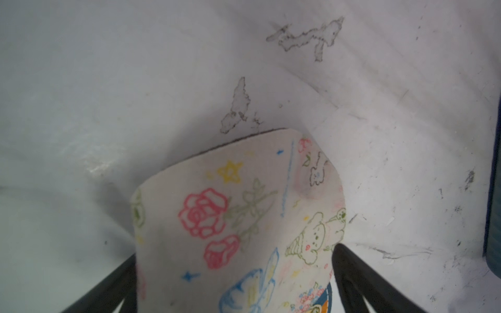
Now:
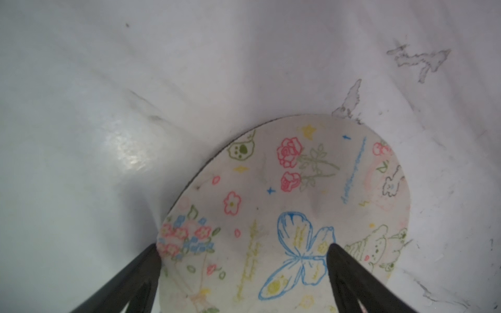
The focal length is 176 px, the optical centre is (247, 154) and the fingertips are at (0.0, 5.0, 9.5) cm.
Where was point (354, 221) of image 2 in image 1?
[291, 224]
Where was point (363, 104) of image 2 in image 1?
[256, 102]
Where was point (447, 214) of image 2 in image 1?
[387, 180]
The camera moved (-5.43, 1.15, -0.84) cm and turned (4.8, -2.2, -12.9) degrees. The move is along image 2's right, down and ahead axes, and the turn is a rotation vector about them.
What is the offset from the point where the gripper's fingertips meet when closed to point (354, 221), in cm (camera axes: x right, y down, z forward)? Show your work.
Same point in image 1: (291, 224)
Lens distortion: small
Without the rotation = (291, 224) rotated by (-4.8, 2.2, 12.9) degrees = (281, 252)
Shift in x = 281 - 354 = -73 px
Pixels from centre = 281 - 247 = 34 px
Depth = (focal length * move right - pixels from centre * move ahead) / shift = (176 * (-5.43) - 34 * (-0.84)) / (-73) = (-955.68 - (-28.56)) / (-73) = -927.12 / (-73) = 12.7 cm
Right of the camera: about 7.7 cm
Down from the camera: about 4.5 cm
Offset = (right, down, depth) - fingertips = (7.7, 4.5, 12.7) - (0.0, 5.0, 9.5) = (7.7, -0.5, 3.2) cm
Would the fingertips close on that exact spot? no
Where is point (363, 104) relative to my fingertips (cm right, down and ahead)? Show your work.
Same point in image 1: (256, 102)
Lens distortion: small
Without the rotation = (256, 102) rotated by (-4.8, 2.2, 12.9) degrees = (272, 121)
Shift in x = 272 - 363 = -91 px
Pixels from centre = 272 - 247 = 25 px
Depth = (focal length * move right - pixels from centre * move ahead) / shift = (176 * (-5.43) - 25 * (-0.84)) / (-91) = (-955.68 - (-21)) / (-91) = -934.68 / (-91) = 10.3 cm
Right of the camera: about 6.8 cm
Down from the camera: about -2.7 cm
Offset = (right, down, depth) - fingertips = (6.8, -2.7, 10.3) - (0.0, 5.0, 9.5) = (6.8, -7.7, 0.8) cm
Would the fingertips close on that exact spot? no
